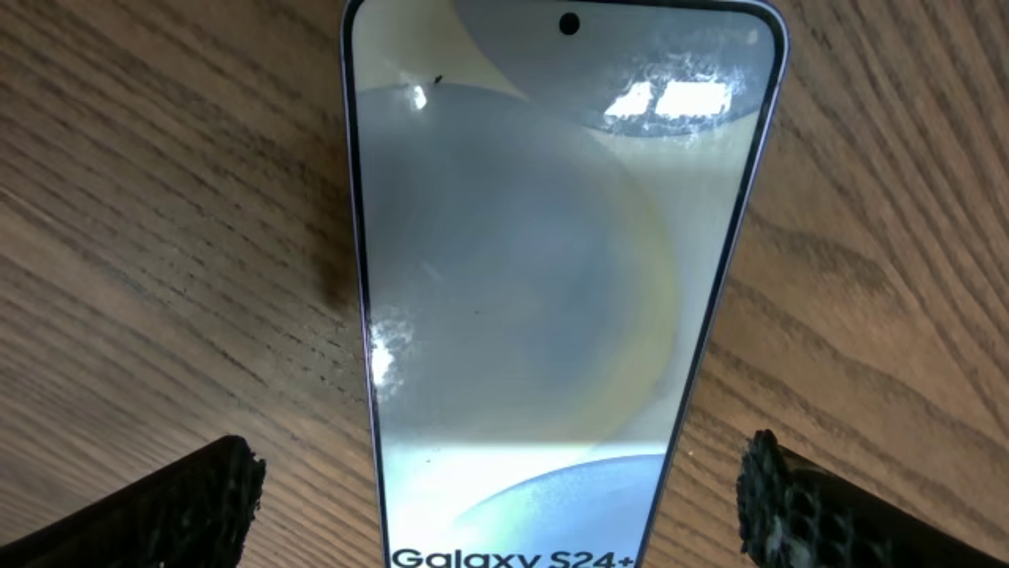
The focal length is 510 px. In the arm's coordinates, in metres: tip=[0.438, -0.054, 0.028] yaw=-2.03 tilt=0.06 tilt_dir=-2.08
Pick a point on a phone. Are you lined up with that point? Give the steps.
Phone: at (558, 120)
Spot straight below the gripper: (495, 386)
Error right in the picture ≈ 0.011 m
Error up in the picture ≈ 0.059 m
Picture right, in the arm's axes = (cos(yaw), sin(yaw)) = (cos(-2.03), sin(-2.03)) = (-0.443, -0.896)
Picture up, in the arm's axes = (-sin(yaw), cos(yaw)) = (0.896, -0.443)
Move = error right × picture right + error up × picture up = 0.011 × (-0.443, -0.896) + 0.059 × (0.896, -0.443) = (0.048, -0.036) m
Target = tip + move = (0.438, -0.054) + (0.048, -0.036) = (0.486, -0.090) m
Distance to move = √(0.048² + (-0.036)²) = 0.060 m
Lined up (within 0.02 m)? 0.060 ≥ 0.02, so no
